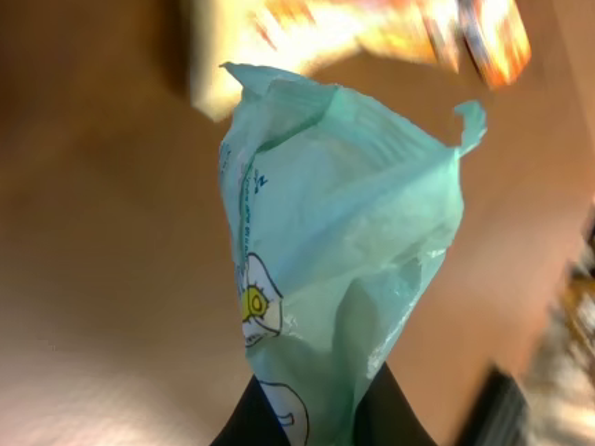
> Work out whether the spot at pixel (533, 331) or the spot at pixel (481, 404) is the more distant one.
spot at pixel (533, 331)
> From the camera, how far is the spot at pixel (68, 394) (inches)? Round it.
8
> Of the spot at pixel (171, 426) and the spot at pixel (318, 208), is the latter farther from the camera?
No.
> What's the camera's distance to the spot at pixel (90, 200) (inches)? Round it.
8
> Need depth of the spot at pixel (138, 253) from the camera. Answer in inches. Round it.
8
